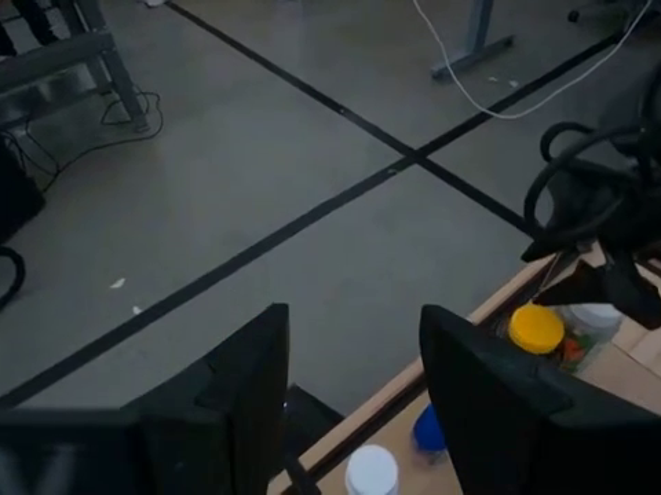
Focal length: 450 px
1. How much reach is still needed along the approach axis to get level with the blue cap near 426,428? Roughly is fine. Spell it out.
Two hundred thirty-eight millimetres
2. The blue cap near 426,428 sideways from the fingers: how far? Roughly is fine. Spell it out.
Eighty-seven millimetres to the right
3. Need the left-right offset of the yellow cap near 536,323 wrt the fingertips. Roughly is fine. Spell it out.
One hundred ninety-four millimetres to the right
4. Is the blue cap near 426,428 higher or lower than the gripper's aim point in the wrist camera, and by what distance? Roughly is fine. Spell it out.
Two hundred forty-two millimetres down
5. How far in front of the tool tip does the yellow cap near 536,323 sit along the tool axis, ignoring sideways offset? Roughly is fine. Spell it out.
Two hundred seventy-eight millimetres
